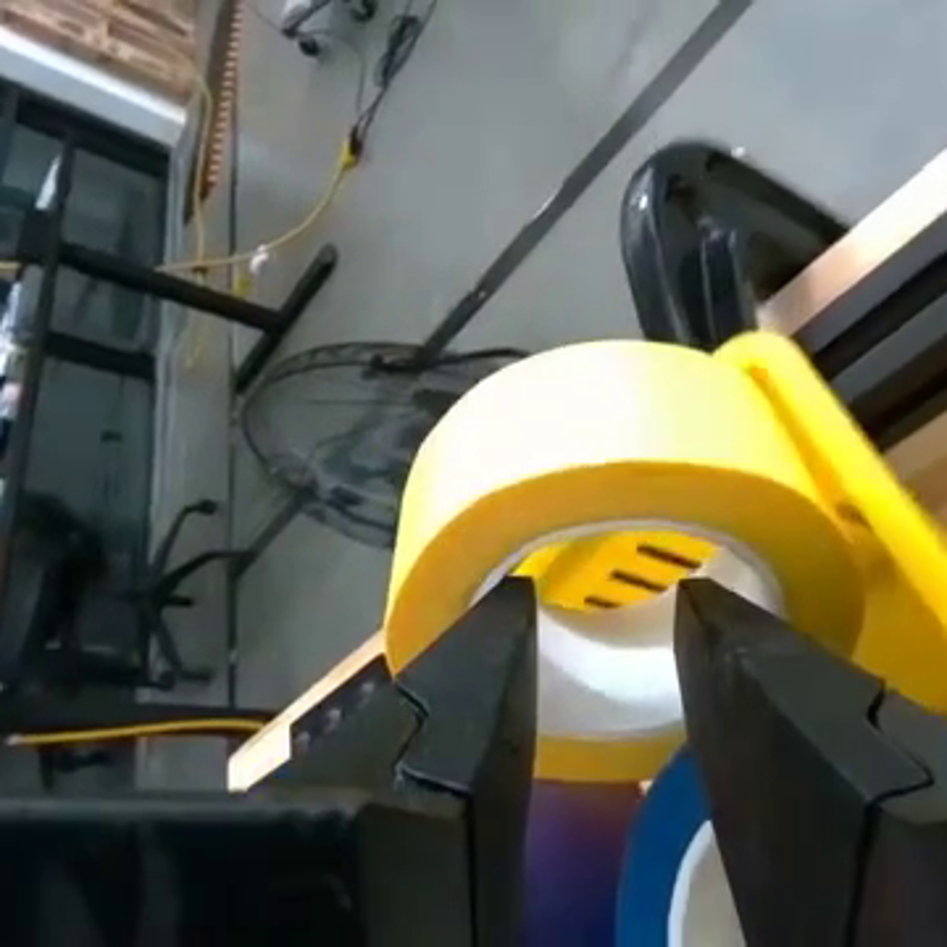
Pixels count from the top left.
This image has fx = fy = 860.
* **the yellow tape roll at 601,487 vert. offset from the gripper axis, wrist cam:** 1 inch up
